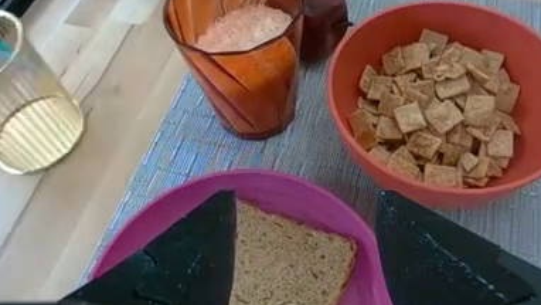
the orange-tinted cup at pixel (247, 77) distance from fingertips (inches)	7.1
forward reach from the gripper tips to the toast slice at pixel (293, 258) (inches)	5.6
hand-cam up/down offset from the gripper axis to the toast slice at pixel (293, 258) (inches; count down as positive)	+4.6
